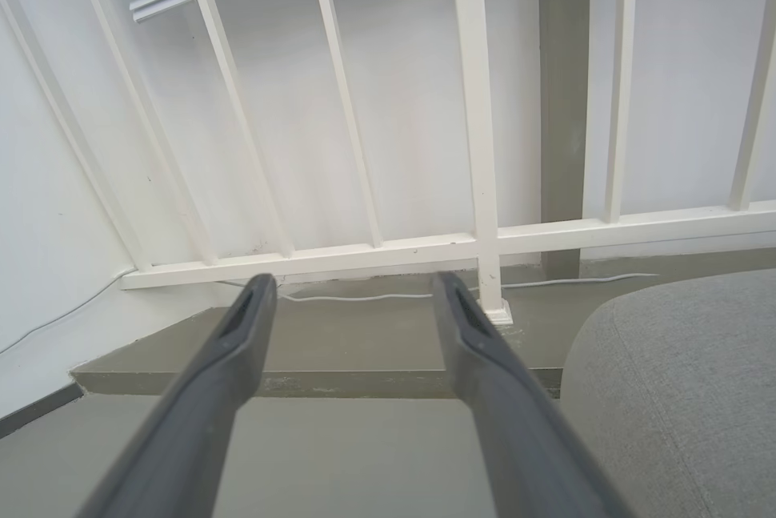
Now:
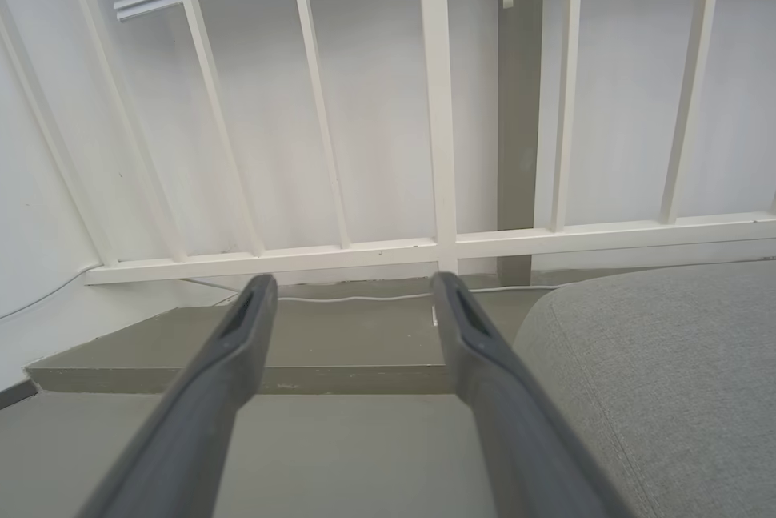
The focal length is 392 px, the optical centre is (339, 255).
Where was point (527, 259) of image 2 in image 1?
[575, 252]
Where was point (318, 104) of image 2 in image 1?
[343, 97]
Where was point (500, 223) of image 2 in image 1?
[545, 215]
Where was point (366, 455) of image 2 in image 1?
[406, 465]
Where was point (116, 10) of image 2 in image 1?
[132, 11]
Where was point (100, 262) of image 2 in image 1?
[134, 267]
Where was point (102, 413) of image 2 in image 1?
[144, 416]
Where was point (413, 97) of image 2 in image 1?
[445, 80]
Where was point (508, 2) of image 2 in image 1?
out of view
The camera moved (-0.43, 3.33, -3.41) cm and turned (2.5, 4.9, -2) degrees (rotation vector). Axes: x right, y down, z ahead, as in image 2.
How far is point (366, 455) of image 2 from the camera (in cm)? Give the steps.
In image 1: (406, 465)
Lens distortion: small
Without the rotation = (406, 465) rotated by (-2.5, -4.9, 2) degrees = (365, 487)
Disparity in y = 487 - 455 = 32 px
Pixels from centre = 487 - 255 = 232 px
Depth = (focal length × move down - pixels from centre × move ahead) / disparity = (392 × 3.33 - 232 × (-3.41)) / 32 = (1305.36 - (-791.12)) / 32 = 2096.48 / 32 = 65.5 cm
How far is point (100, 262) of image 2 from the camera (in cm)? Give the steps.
In image 1: (134, 267)
Lens distortion: small
Without the rotation = (134, 267) rotated by (-2.5, -4.9, 2) degrees = (88, 277)
Disparity in y = 277 - 262 = 15 px
Pixels from centre = 277 - 255 = 22 px
Depth = (focal length × move down - pixels from centre × move ahead) / disparity = (392 × 3.33 - 22 × (-3.41)) / 15 = (1305.36 - (-75.02)) / 15 = 1380.38 / 15 = 92.0 cm
